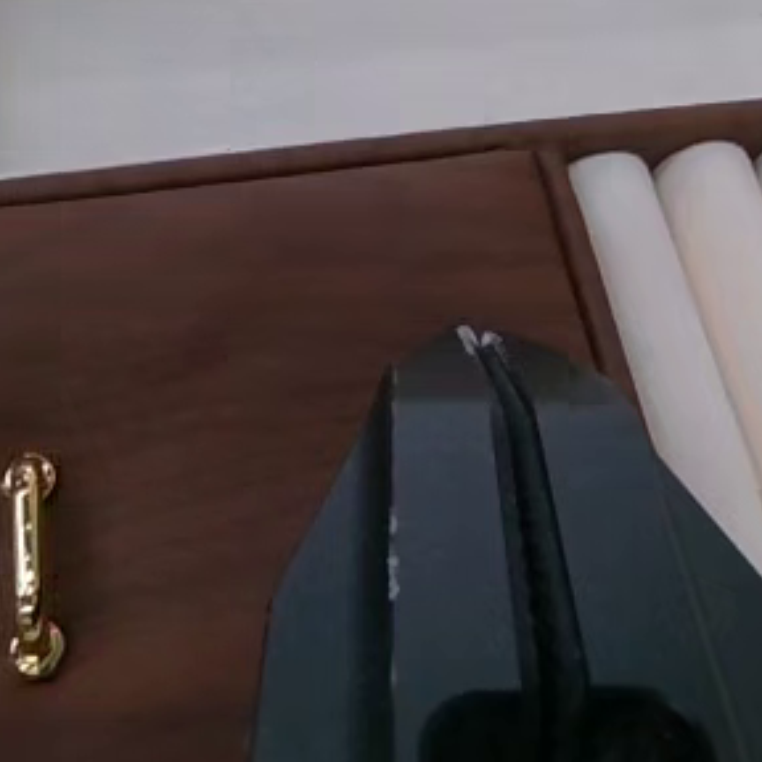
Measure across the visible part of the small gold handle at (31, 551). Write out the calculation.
Actual span ≈ 2.1 cm
Opposite edges: (27, 453), (38, 678)
Span in pixels = √((38 − 27)² + (678 − 453)²) = 225 px
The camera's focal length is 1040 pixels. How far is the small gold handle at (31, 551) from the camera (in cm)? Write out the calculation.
Depth = focal length × actual span ÷ span in pixels = 1040 × 2.1 ÷ 225 = 9.7 cm
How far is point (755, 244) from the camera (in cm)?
12.9
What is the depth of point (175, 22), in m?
0.166
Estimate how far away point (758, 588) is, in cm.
6.4
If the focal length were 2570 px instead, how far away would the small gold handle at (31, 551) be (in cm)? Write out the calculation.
Depth = focal length × actual span ÷ span in pixels = 2570 × 2.1 ÷ 225 = 24.0 cm
